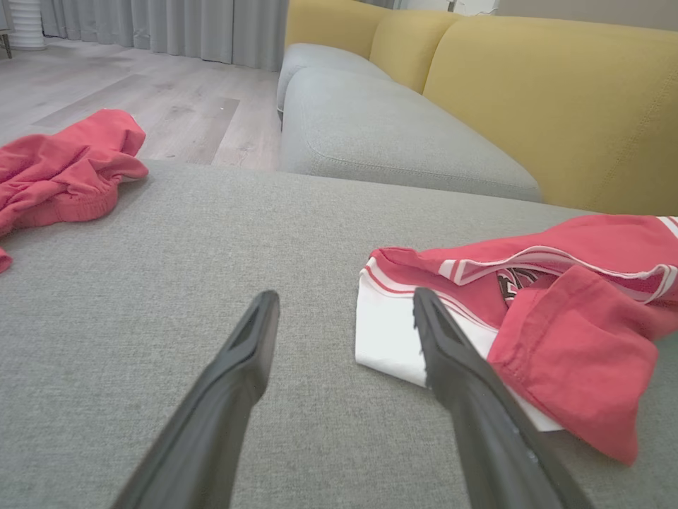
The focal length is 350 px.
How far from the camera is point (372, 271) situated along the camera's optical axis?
265 millimetres

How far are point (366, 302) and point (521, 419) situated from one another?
184mm

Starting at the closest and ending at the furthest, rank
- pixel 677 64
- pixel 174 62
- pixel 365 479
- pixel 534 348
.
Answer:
pixel 365 479, pixel 534 348, pixel 677 64, pixel 174 62

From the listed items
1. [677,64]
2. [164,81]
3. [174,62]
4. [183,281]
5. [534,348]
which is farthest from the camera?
[174,62]

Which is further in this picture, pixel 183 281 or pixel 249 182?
pixel 249 182

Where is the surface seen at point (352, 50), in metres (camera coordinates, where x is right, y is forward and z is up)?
(0.104, 2.635, 1.532)

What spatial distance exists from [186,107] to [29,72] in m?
1.04

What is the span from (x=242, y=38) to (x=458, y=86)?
2.80 m

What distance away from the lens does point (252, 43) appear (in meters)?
3.34

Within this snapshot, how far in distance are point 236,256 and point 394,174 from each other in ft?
1.57

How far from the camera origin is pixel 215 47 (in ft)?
10.86

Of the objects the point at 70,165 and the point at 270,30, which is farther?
the point at 270,30

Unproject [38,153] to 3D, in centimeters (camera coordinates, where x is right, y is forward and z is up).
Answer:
(-25.0, 28.5, 8.5)

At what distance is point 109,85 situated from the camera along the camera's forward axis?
6.620 feet

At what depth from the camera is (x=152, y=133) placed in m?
1.50

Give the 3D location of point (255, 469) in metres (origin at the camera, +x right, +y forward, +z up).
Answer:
(-0.040, 0.160, -0.103)

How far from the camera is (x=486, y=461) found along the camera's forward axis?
0.198ft

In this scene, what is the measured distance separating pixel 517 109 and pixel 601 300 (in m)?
0.92

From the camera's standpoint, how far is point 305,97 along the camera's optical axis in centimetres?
103.2

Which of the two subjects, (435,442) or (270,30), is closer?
(435,442)

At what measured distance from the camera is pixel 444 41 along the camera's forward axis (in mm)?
1472

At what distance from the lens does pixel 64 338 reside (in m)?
0.19

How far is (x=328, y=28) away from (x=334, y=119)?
2.24 m
